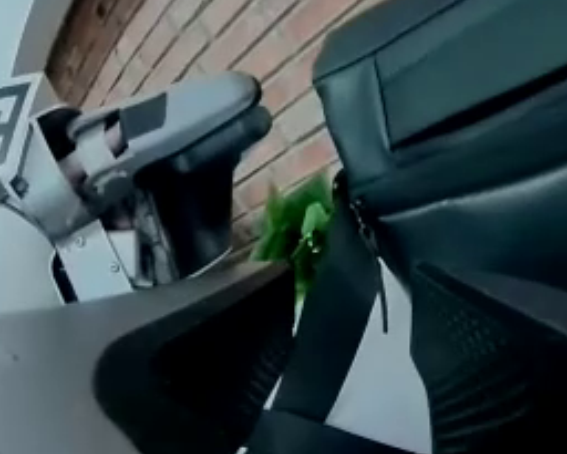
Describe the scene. A tilted wrist-camera view shows dark ridged gripper fingers near a dark, leather-like bag with a strap and a zip. On the left is a grey and black mechanical device that looks like another robot gripper. Behind them are some green leaves and a brick-patterned wall.
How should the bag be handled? Grip its strap firmly and lift slowly, so the bag doesn't swing or snag.
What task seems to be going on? The robot seems to be handling a dark bag, perhaps gripping it by its strap.
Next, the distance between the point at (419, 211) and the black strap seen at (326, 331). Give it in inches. Around 3.7 inches.
